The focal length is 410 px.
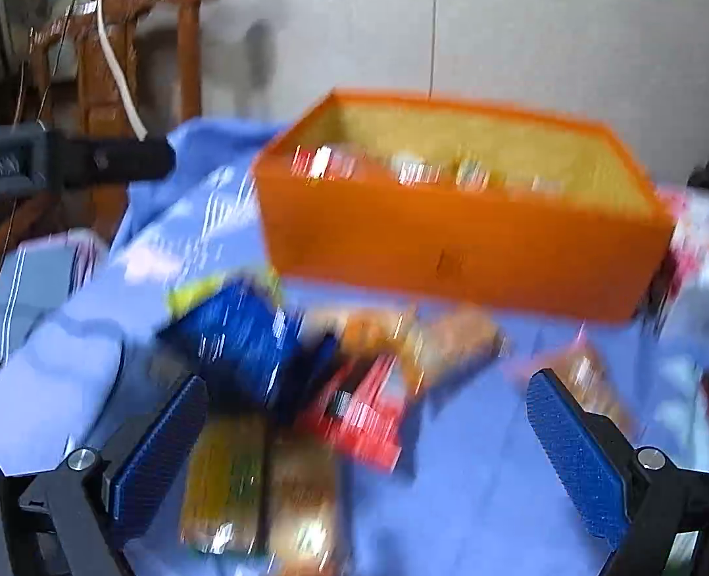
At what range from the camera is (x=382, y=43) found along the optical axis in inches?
19.56

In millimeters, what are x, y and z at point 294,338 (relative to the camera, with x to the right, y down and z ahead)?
(-37, 32, 250)

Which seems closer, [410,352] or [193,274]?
[410,352]

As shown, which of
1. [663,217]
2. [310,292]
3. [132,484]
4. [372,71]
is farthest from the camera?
[372,71]

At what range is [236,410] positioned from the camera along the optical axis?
0.249 meters

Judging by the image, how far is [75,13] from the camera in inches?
20.15

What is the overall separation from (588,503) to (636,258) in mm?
256

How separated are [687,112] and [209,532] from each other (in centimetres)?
65.8

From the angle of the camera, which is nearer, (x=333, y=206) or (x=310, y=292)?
(x=333, y=206)

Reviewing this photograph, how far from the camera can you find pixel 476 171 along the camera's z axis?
1.347ft

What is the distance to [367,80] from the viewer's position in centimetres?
54.4

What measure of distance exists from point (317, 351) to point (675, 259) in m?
0.306

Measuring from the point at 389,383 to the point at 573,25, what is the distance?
47.2 cm

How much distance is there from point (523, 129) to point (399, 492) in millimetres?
397

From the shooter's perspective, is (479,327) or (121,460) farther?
(479,327)

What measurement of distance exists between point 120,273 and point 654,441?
1.670 feet

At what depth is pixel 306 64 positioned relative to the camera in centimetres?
56.4

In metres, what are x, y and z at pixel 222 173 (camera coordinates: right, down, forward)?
(-0.188, -0.159, 0.537)

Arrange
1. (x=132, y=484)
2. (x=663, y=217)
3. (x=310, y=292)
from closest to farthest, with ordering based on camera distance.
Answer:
(x=132, y=484) < (x=663, y=217) < (x=310, y=292)

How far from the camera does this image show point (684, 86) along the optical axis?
1.119ft

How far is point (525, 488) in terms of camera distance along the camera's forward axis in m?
0.219

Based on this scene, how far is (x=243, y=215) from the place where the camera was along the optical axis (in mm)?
454

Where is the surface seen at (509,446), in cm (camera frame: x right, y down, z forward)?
(10.2, 10.8, 24.3)
